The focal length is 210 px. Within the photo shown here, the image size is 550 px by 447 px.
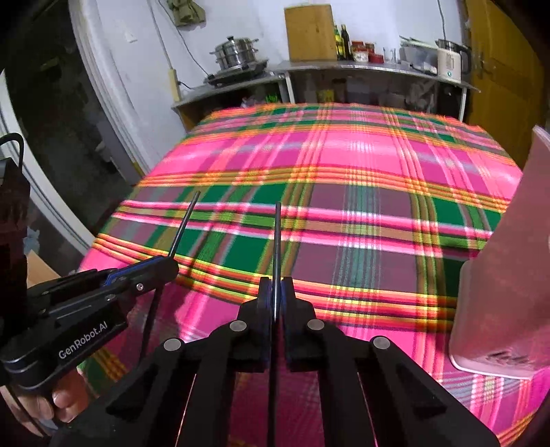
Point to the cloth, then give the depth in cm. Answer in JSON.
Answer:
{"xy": [361, 206], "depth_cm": 19.2}

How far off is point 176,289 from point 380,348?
17.7 centimetres

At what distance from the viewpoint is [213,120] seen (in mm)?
483

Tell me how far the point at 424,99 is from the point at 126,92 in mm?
1768

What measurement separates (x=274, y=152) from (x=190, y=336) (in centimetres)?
25.2

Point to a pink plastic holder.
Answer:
[498,275]

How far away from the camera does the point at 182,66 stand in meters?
1.012

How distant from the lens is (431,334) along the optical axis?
0.353ft

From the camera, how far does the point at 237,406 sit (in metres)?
0.107

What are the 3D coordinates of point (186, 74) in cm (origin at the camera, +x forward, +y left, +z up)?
(107.1, 59.3, 107.8)

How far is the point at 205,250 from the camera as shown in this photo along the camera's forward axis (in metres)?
0.203

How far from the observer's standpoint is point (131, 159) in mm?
1108

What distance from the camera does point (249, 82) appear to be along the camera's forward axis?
0.891 meters

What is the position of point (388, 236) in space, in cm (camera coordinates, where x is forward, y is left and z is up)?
(16.7, -10.2, -0.5)

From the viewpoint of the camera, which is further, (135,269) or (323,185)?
(323,185)

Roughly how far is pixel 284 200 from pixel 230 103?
125.4cm

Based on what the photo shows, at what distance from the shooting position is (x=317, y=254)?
0.568ft

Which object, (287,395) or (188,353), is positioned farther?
(287,395)

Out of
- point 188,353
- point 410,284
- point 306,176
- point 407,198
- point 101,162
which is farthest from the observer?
point 101,162
